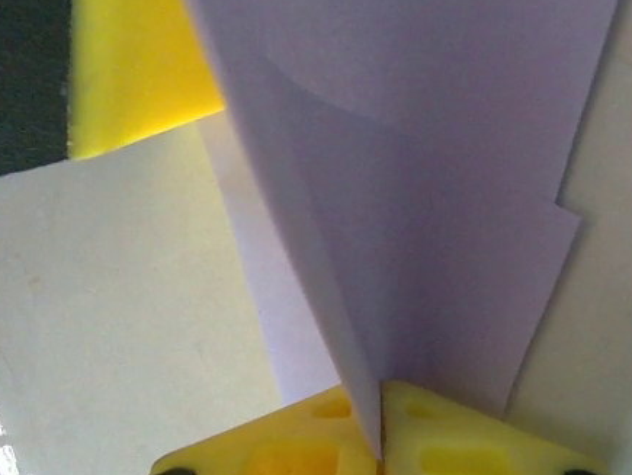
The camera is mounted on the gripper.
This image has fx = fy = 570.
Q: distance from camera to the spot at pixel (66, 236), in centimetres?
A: 18.9 cm
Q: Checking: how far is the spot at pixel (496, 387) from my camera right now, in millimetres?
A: 85 mm
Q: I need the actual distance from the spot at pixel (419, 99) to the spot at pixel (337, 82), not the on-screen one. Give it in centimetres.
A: 1.6 cm
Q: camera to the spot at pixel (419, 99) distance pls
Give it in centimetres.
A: 8.6 cm
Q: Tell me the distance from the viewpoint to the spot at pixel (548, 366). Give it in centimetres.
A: 7.8 cm
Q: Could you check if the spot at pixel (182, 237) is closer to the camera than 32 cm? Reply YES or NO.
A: YES
